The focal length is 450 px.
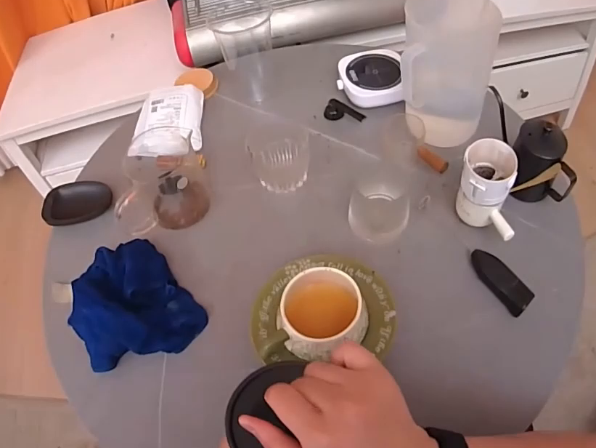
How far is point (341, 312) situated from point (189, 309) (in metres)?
0.187

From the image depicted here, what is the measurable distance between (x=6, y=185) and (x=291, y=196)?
1.485 meters

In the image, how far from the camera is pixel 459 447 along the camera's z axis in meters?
0.267

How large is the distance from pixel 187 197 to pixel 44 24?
92.3 centimetres

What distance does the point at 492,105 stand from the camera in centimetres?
66.2

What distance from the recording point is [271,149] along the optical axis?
0.646 metres

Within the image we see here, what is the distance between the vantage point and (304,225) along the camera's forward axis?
1.978 feet

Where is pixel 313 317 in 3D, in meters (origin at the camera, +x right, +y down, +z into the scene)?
(0.018, 0.102, 0.486)

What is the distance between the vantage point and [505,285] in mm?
494

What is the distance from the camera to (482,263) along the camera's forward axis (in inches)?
20.72

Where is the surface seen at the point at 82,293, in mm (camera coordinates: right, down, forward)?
(-251, 88, 485)

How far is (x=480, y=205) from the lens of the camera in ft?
1.719

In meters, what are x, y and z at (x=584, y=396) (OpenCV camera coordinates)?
(0.746, 0.467, 0.929)

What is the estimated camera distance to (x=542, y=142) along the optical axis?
51.2cm

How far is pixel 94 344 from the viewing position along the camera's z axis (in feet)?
1.571
